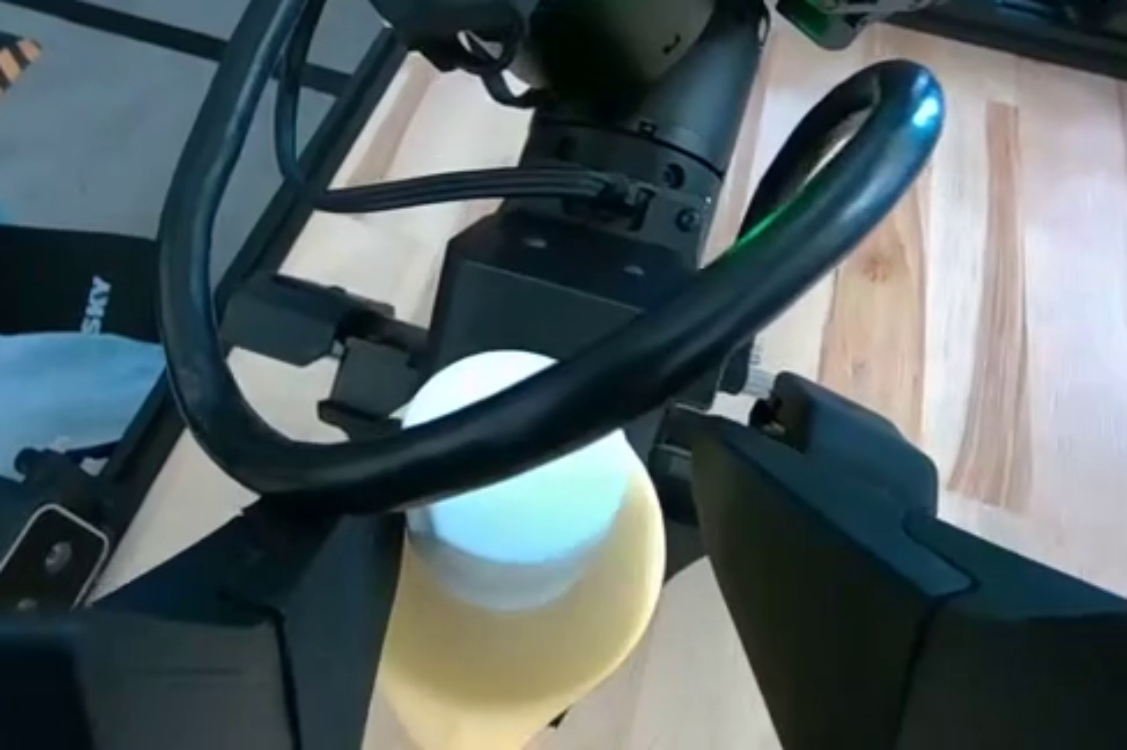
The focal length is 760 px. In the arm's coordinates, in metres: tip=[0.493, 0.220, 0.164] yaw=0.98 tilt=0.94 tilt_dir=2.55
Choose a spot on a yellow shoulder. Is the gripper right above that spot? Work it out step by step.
Yellow shoulder: at (524, 614)
Spot straight below the gripper: (529, 660)
Error right in the image: about -0.007 m
Error up in the image: about -0.020 m, after correcting for the viewing angle (in raw pixels, the point is above the landing spot)
Image right, in the arm's axes = (cos(yaw), sin(yaw)) = (cos(0.98), sin(0.98)) = (0.557, 0.830)
Image up, in the arm's axes = (-sin(yaw), cos(yaw)) = (-0.830, 0.557)
Move = error right * image right + error up * image up = -0.007 * (0.557, 0.830) + (-0.020) * (-0.830, 0.557) = (0.013, -0.017) m
Target = tip + move = (0.493, 0.220) + (0.013, -0.017) = (0.506, 0.203) m
Length of the move = sqrt(0.013^2 + (-0.017)^2) = 0.021 m
Lined up (within 0.02 m)? 0.021 >= 0.02, so no
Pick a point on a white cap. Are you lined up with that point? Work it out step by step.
White cap: at (528, 528)
Spot straight below the gripper: (529, 660)
Error right in the image: about -0.007 m
Error up in the image: about -0.015 m, after correcting for the viewing angle (in raw pixels, the point is above the landing spot)
Image right, in the arm's axes = (cos(yaw), sin(yaw)) = (cos(0.98), sin(0.98)) = (0.557, 0.830)
Image up, in the arm's axes = (-sin(yaw), cos(yaw)) = (-0.830, 0.557)
Move = error right * image right + error up * image up = -0.007 * (0.557, 0.830) + (-0.015) * (-0.830, 0.557) = (0.009, -0.014) m
Target = tip + move = (0.493, 0.220) + (0.009, -0.014) = (0.502, 0.206) m
Length of the move = sqrt(0.009^2 + (-0.014)^2) = 0.017 m
Lined up (within 0.02 m)? 0.017 < 0.02, so yes
